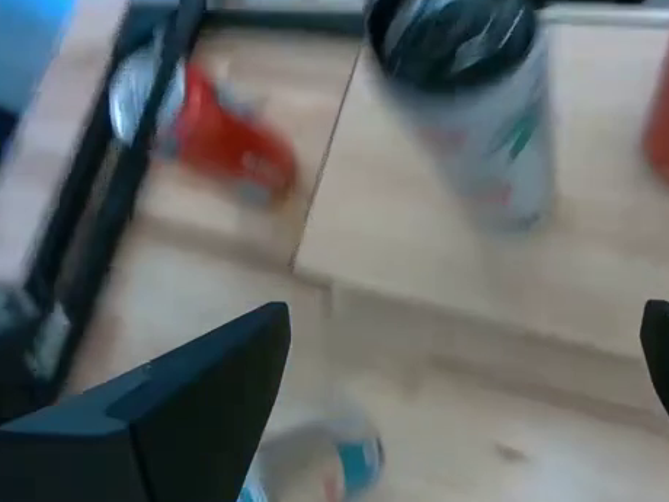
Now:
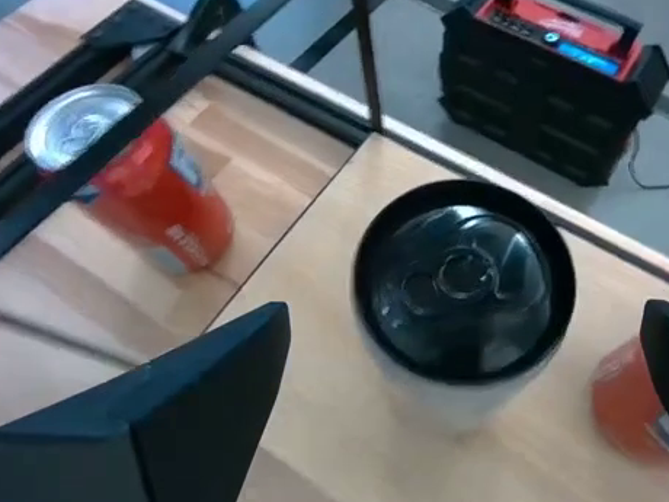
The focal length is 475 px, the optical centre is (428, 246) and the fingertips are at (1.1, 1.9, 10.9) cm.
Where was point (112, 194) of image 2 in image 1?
[188, 141]
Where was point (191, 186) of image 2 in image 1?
[245, 119]
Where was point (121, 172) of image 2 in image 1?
[187, 120]
